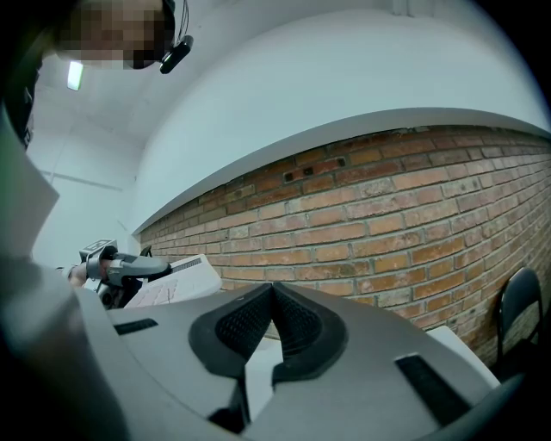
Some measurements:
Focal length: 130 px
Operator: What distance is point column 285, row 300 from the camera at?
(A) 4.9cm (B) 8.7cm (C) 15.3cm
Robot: (B)
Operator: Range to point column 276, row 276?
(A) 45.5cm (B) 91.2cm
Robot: (A)
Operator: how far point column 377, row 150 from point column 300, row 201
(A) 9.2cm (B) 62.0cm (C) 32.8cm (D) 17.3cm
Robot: (C)
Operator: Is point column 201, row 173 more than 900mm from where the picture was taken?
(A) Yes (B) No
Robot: (B)
